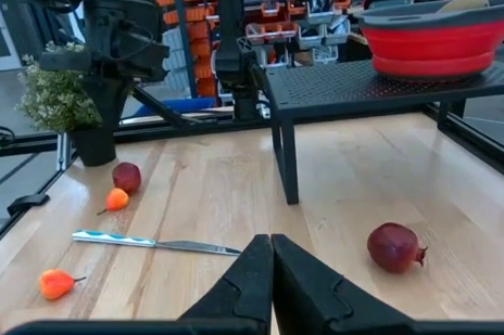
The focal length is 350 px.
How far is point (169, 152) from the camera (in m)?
0.693
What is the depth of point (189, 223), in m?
0.468
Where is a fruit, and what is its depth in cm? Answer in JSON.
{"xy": [57, 283], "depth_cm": 36.5}
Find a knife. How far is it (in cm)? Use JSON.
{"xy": [84, 235], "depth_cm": 45.4}
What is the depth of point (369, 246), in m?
0.357
